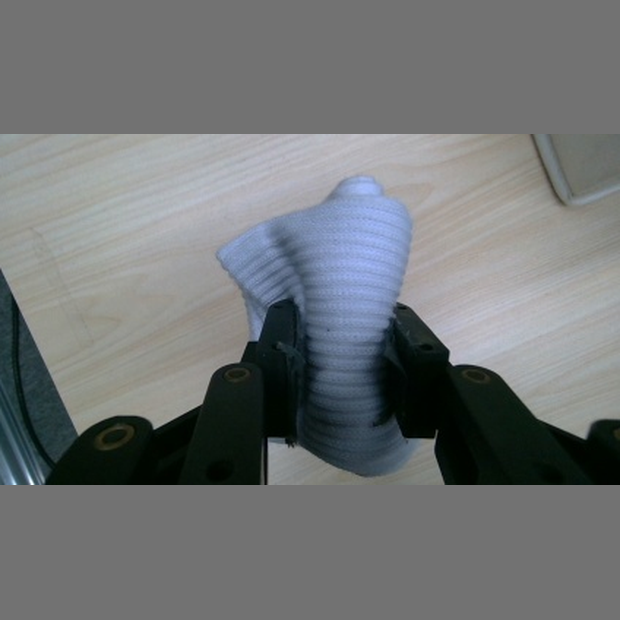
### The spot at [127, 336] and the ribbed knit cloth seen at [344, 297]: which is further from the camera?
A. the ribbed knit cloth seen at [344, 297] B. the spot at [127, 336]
B

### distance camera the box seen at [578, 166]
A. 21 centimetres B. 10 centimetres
A

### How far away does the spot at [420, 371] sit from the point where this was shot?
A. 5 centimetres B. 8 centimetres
B

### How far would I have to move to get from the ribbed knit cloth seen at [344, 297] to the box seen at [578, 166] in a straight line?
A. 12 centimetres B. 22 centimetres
B

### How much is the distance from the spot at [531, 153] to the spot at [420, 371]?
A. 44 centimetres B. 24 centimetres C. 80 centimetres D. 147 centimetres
B

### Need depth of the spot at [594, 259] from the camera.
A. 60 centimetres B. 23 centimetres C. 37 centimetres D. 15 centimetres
B

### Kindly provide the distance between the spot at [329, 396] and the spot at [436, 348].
3 centimetres

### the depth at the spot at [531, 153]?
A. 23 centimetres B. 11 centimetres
A

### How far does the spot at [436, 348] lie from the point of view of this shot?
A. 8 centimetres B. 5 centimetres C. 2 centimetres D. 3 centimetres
A

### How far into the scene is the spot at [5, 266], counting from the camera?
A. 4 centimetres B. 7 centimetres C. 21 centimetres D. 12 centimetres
C

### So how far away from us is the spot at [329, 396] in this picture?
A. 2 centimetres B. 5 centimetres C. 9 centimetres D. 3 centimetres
C

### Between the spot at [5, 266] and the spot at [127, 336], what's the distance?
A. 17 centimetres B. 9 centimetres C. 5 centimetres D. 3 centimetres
B

